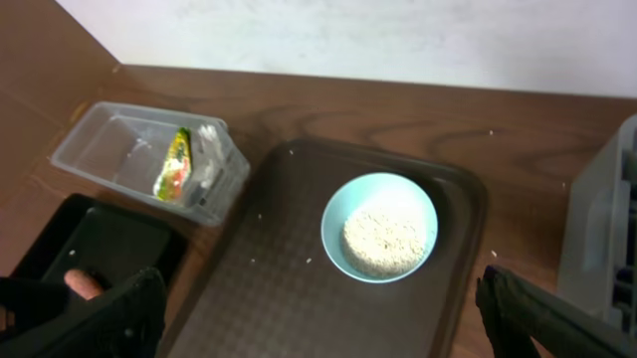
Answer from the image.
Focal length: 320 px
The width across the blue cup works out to 120 millimeters.
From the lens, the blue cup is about 367 millimeters away.
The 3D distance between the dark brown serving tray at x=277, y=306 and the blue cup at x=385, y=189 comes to 186 millimeters.
